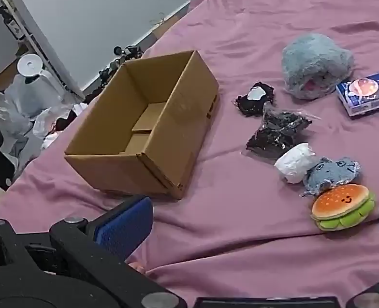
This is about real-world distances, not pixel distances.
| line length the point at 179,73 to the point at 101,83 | 111.1 cm |
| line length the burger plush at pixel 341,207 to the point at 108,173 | 29.3 cm |
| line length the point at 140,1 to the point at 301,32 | 128.8 cm |
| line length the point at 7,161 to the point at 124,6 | 91.7 cm |
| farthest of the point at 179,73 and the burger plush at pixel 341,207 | The point at 179,73 |
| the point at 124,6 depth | 162.2 cm |
